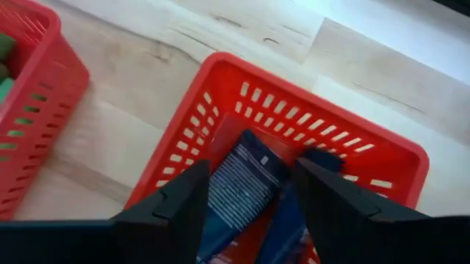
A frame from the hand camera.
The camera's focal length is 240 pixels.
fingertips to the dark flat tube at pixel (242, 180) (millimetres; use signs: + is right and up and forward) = [-5, -25, 34]
